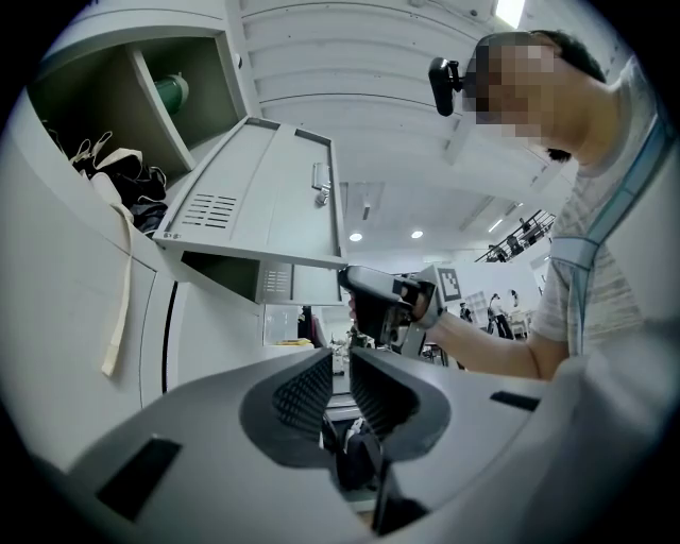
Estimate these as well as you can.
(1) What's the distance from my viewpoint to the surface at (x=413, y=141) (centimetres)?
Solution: The camera is 122.4 centimetres from the surface at (x=413, y=141).
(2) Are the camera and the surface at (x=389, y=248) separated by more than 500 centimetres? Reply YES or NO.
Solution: YES.
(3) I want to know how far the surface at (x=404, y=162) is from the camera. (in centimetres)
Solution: Approximately 131.9 centimetres.
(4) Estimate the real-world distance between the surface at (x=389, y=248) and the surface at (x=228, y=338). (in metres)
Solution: I get 6.778 metres.
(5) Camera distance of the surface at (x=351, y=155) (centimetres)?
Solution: 129.0 centimetres or so.
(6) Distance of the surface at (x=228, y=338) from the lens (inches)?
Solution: 10.3 inches, roughly.
